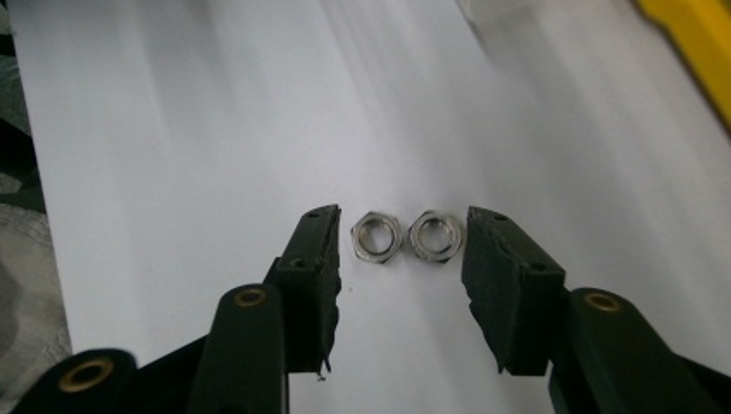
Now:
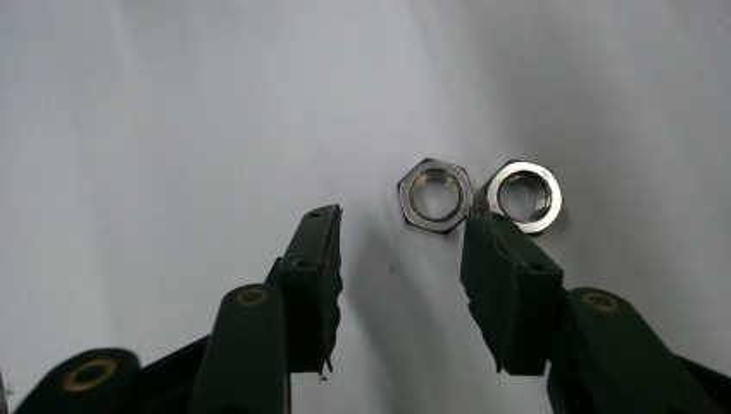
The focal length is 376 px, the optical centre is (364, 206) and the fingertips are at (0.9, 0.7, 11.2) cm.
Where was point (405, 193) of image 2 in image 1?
[356, 235]
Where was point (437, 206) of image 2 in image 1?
[379, 244]
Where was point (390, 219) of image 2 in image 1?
[348, 253]
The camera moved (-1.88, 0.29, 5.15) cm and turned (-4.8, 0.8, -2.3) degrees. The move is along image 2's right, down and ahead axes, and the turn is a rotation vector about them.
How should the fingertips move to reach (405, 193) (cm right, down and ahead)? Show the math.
In image 1: (356, 235)
Lens distortion: small
Without the rotation = (356, 235) rotated by (4.8, -0.8, 2.3) degrees = (350, 203)
Shift in x = 350 - 405 = -55 px
Pixels from centre = 350 - 364 = -14 px
Depth = (focal length × move right - pixels from centre × move ahead) / shift = (376 × (-1.88) - (-14) × 5.15) / (-55) = (-706.88 - (-72.1)) / (-55) = -634.78 / (-55) = 11.5 cm
Right of the camera = (x - centre x) × depth / focal length = (405 - 364) × 11.5 / 376 = 1.3 cm
Down from the camera = (y - centre y) × depth / focal length = (193 - 206) × 11.5 / 376 = -0.4 cm
Offset = (right, down, depth) - fingertips = (1.3, -0.4, 11.5) - (0.9, 0.7, 11.2) = (0.4, -1.1, 0.3) cm
Between the fingers? maybe
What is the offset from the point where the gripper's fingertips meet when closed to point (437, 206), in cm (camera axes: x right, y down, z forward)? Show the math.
In image 1: (379, 244)
Lens distortion: small
Without the rotation = (379, 244) rotated by (4.8, -0.8, 2.3) degrees = (373, 213)
Shift in x = 373 - 437 = -64 px
Pixels from centre = 373 - 364 = 9 px
Depth = (focal length × move right - pixels from centre × move ahead) / shift = (376 × (-1.88) - 9 × 5.15) / (-64) = (-706.88 - 46.35) / (-64) = -753.23 / (-64) = 11.8 cm
Right of the camera = (x - centre x) × depth / focal length = (437 - 364) × 11.8 / 376 = 2.3 cm
Down from the camera = (y - centre y) × depth / focal length = (206 - 206) × 11.8 / 376 = 0.0 cm
Offset = (right, down, depth) - fingertips = (2.3, 0.0, 11.8) - (0.9, 0.7, 11.2) = (1.4, -0.7, 0.6) cm
Between the fingers? maybe
